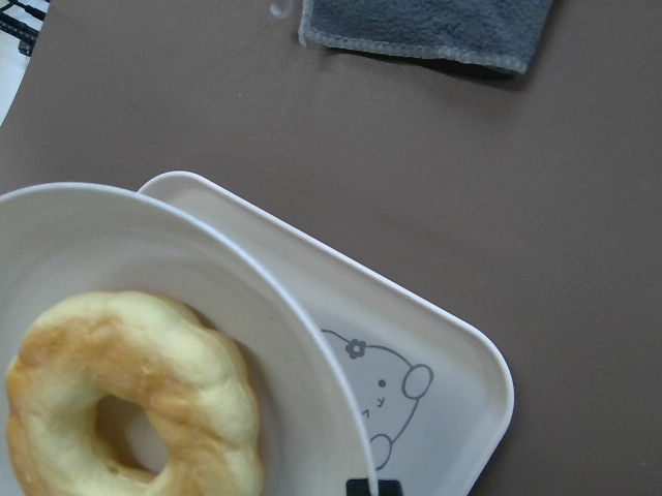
The camera is separated from point column 51, row 385 by eighteen centimetres.
Point column 516, row 44 appears at a camera distance of twenty-one centimetres.
Of point column 17, row 173 and point column 21, row 252, the one nearer the lens is point column 21, row 252.
Of point column 500, row 191 and point column 272, row 125, the one farther from the camera is point column 272, row 125.
The camera is separated from point column 622, row 76 by twenty-one centimetres.
